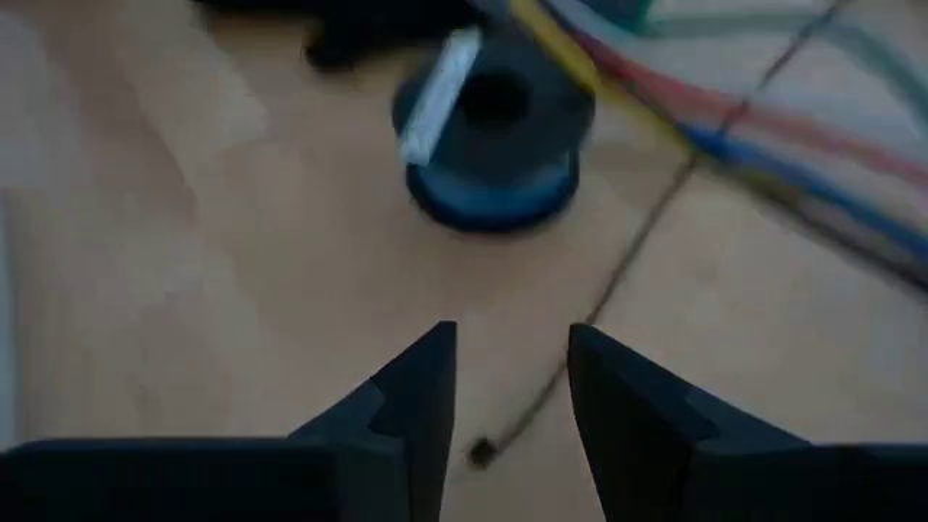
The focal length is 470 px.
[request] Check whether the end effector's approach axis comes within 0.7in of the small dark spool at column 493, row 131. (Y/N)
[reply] N
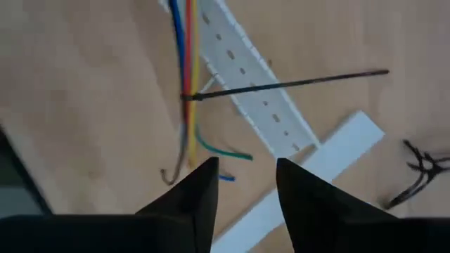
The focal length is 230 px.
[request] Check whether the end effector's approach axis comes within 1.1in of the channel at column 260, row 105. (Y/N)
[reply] N
